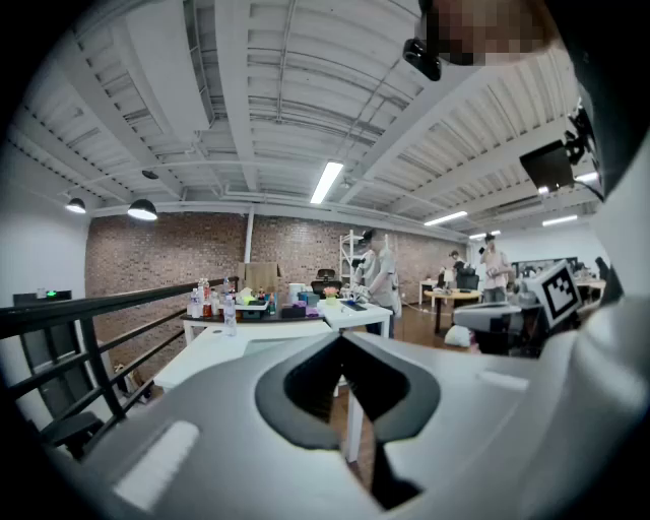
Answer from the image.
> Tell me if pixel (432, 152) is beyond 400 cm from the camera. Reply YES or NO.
NO
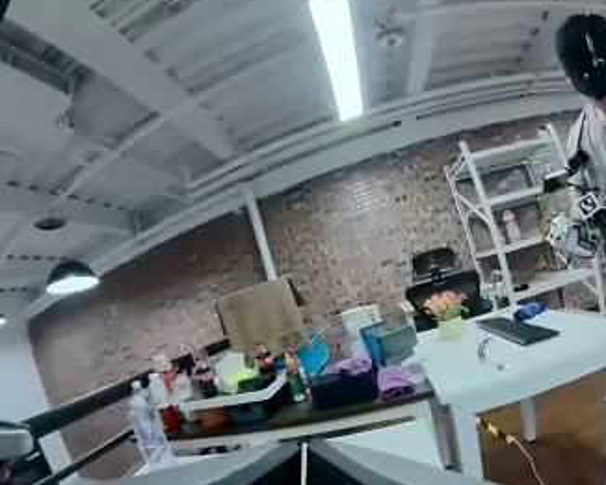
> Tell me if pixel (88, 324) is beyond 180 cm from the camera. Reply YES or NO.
YES
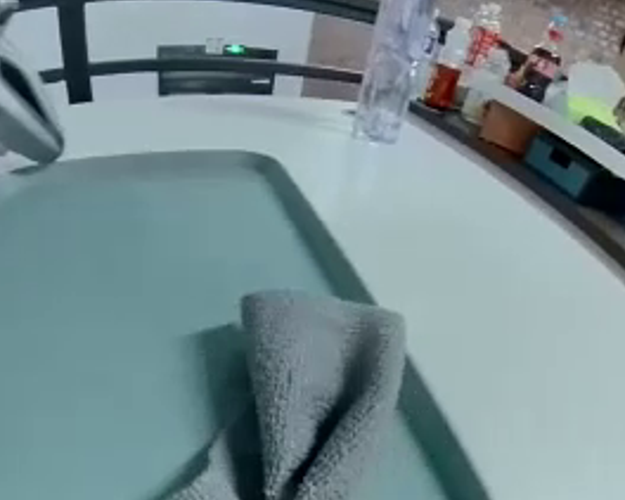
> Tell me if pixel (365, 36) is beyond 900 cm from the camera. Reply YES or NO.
NO
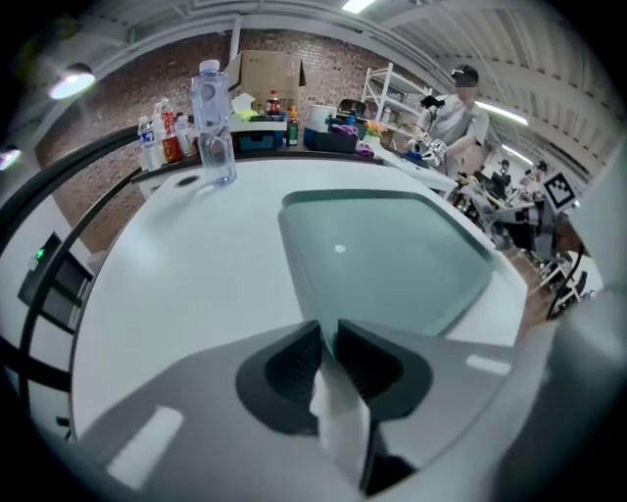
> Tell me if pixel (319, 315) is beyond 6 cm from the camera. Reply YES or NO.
YES
